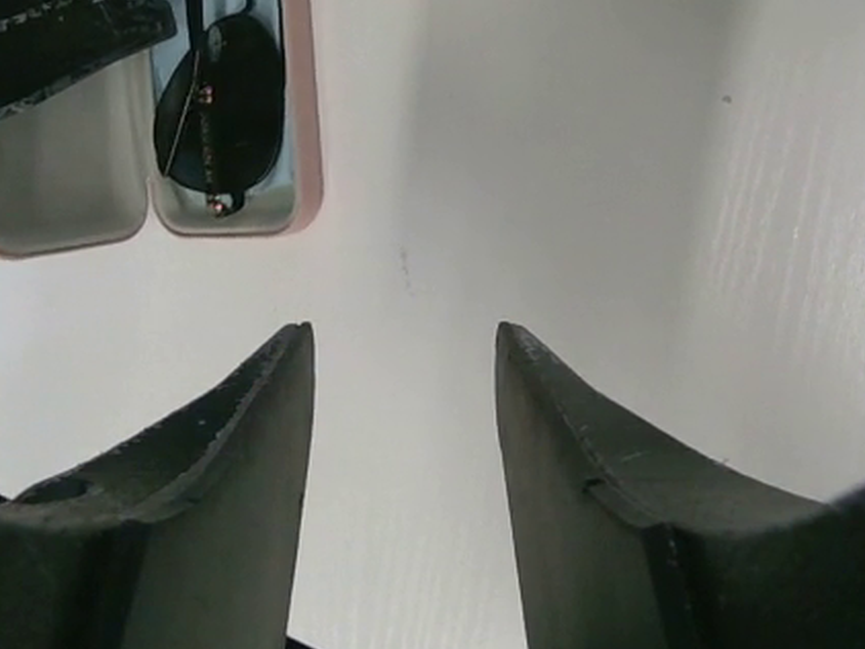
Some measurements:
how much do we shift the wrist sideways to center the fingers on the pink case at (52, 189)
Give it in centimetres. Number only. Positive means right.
-11.3
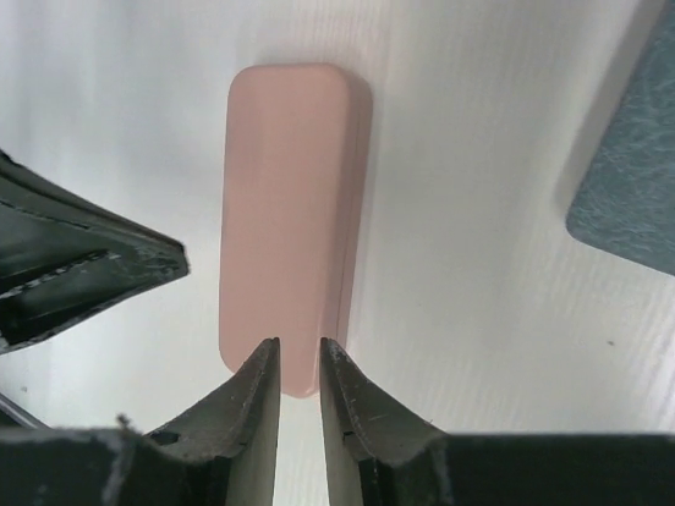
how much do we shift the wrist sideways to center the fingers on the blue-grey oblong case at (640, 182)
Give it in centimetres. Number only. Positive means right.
11.6
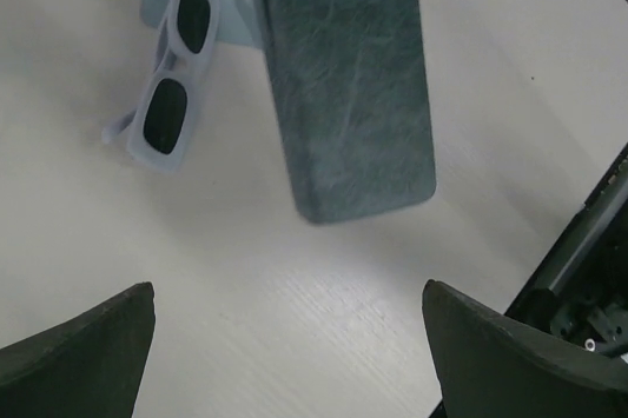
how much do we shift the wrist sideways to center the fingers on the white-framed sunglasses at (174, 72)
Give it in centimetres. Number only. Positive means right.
-7.8
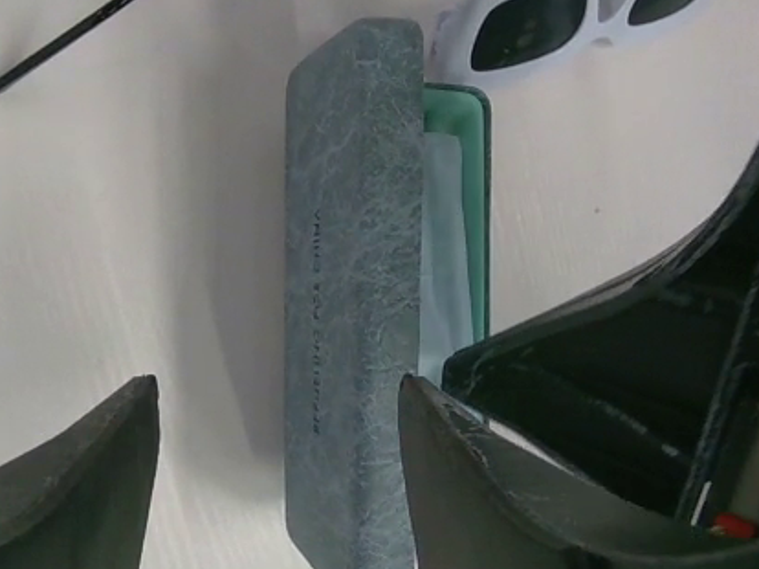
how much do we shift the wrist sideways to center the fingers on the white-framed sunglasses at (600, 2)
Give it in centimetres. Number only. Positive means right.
12.8
